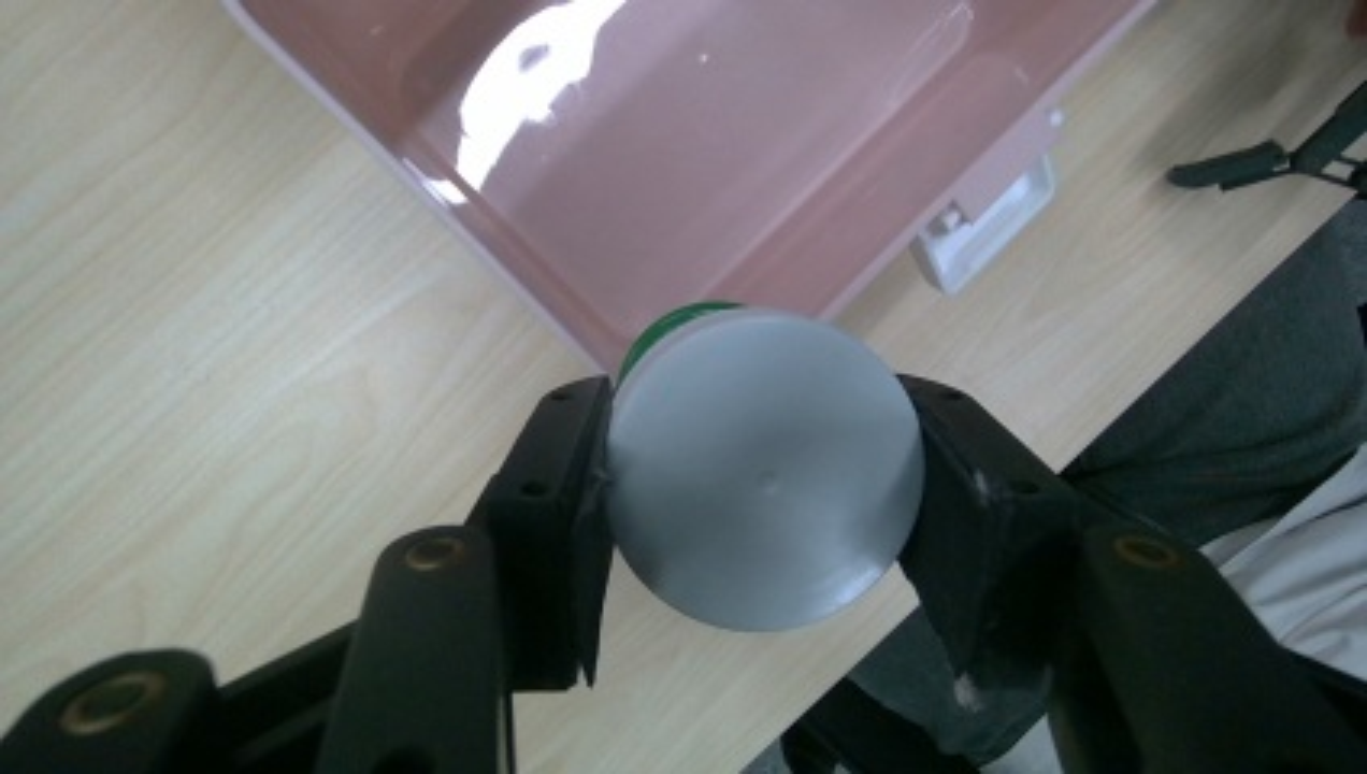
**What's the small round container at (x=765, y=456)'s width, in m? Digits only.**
0.04

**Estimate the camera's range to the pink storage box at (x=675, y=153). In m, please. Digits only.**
0.28

